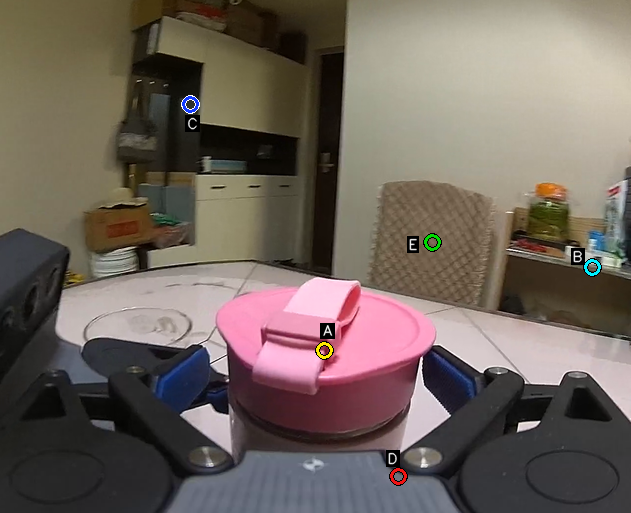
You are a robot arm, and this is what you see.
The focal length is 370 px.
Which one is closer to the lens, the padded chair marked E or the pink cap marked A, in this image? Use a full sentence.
Between the padded chair marked E and the pink cap marked A, the one closer to the camera is the pink cap.
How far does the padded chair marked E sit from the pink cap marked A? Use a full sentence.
The direct distance between the pink cap marked A and the padded chair marked E works out to 3.8 feet.
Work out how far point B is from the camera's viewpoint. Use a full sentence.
From the viewpoint of this photo, point B is 2.5 feet away.
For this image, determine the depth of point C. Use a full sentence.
The picture puts point C at a depth of 7.3 feet.
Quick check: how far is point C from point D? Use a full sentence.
Taking depth into account, point C and point D are 8.4 feet apart.
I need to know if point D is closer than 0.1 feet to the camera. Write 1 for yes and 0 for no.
0
